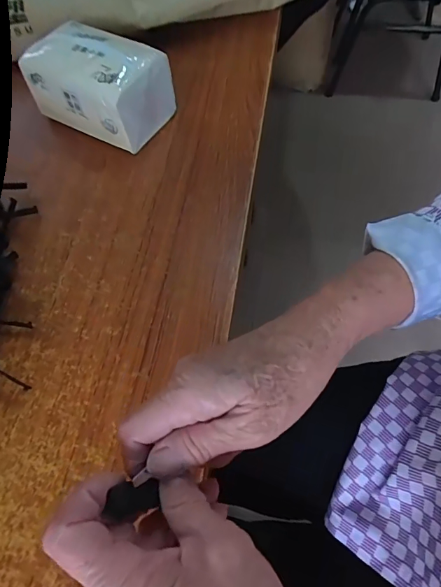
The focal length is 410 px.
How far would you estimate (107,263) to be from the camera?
14.58 inches

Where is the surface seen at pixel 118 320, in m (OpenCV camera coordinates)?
(-0.086, 0.023, 0.341)

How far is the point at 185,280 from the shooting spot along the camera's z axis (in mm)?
358

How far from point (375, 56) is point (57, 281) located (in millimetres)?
1311

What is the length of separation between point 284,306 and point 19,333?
30.45 inches

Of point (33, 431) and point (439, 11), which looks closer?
point (33, 431)

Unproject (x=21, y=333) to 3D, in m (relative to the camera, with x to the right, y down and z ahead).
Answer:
(-0.166, 0.034, 0.338)

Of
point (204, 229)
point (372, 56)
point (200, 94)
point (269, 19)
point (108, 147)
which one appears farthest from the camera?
point (372, 56)

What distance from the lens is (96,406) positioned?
0.307 m

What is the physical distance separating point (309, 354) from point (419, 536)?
203mm

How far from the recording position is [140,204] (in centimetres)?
40.3

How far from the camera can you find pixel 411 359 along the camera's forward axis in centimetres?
38.5

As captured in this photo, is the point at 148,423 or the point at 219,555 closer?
the point at 219,555

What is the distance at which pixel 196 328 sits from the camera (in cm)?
33.5

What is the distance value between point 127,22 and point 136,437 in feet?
1.697

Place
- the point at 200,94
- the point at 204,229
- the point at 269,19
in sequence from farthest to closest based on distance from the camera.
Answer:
the point at 269,19
the point at 200,94
the point at 204,229

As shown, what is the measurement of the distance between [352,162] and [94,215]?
57.35 inches

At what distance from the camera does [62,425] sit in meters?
0.301

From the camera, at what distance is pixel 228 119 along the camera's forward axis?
1.545 feet

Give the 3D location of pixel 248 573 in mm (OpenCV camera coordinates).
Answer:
(12, 119, 171)

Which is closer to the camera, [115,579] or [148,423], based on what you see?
[115,579]

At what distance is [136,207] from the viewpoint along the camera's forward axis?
0.401 meters

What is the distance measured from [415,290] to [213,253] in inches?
7.01
